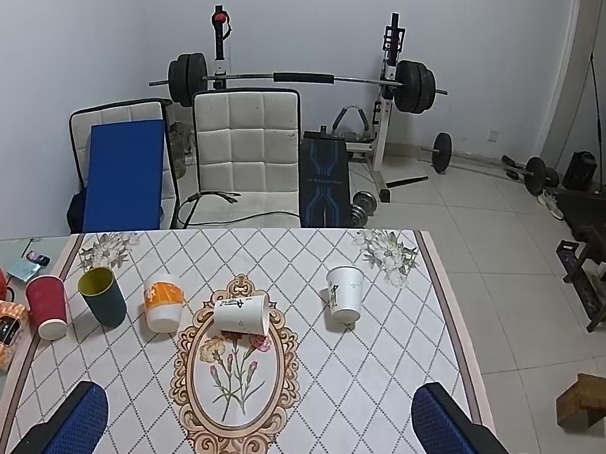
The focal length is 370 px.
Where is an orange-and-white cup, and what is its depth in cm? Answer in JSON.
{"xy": [163, 302], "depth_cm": 64.1}
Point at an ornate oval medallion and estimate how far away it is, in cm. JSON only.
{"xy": [235, 373], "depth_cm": 61.8}
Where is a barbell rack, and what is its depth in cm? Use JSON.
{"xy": [303, 79], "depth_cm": 187.0}
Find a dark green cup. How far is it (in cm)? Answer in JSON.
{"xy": [104, 297], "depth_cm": 61.8}
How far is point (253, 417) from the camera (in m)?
0.56
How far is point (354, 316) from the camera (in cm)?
65.8
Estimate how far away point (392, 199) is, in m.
2.18
